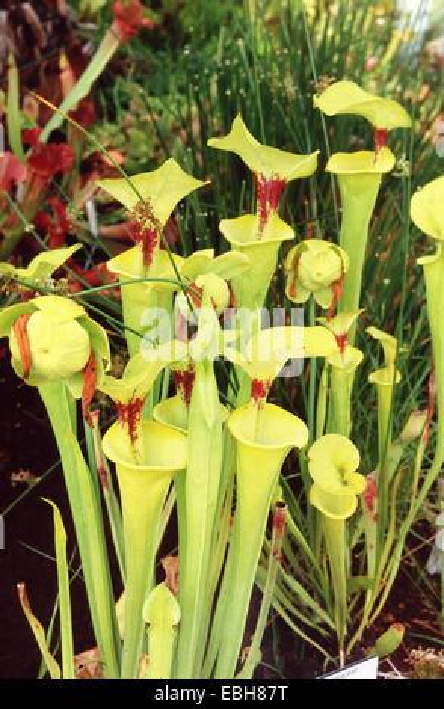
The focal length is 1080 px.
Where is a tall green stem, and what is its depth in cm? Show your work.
Position in the image: (198, 512)
Edges: (186, 678), (210, 361)
Size in pixels = sqrt((210 - 186)**2 + (678 - 361)**2) = 318 px
Actual size ~ 31.1 cm
Distance = focal length * actual size / size in pixels = 1080 * 31.1 / 318 = 105.6 cm
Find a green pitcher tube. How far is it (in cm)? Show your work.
Position in the image: (254, 509)
Edges: (224, 678), (269, 406)
Size in pixels = sqrt((269 - 224)**2 + (678 - 406)**2) = 276 px
Actual size ~ 27.5 cm
Distance = focal length * actual size / size in pixels = 1080 * 27.5 / 276 = 107.6 cm
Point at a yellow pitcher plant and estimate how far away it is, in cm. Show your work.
Position in the image: (358, 172)
Edges: (352, 341), (364, 91)
Size in pixels = sqrt((364 - 352)**2 + (341 - 91)**2) = 250 px
Actual size ~ 27.4 cm
Distance = focal length * actual size / size in pixels = 1080 * 27.4 / 250 = 118.4 cm
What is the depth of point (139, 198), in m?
1.095
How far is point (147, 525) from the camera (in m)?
1.078
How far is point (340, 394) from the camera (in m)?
1.274
